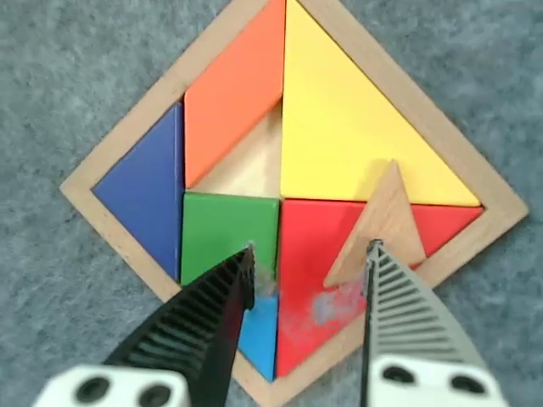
I'd like the distance from the camera to the plain wooden triangle at (386, 220).
Answer: 0.130 m
What distance separates the red triangle at (305, 246) from the plain wooden triangle at (386, 220)?
Answer: 0.029 m
Point (413, 348) nearer to the lens than the red triangle at (305, 246)? Write 1 for yes and 0 for no.
Answer: 1
Is it more than 0.07 m from the camera to point (243, 64)? Write 1 for yes and 0 for no.
Answer: 1
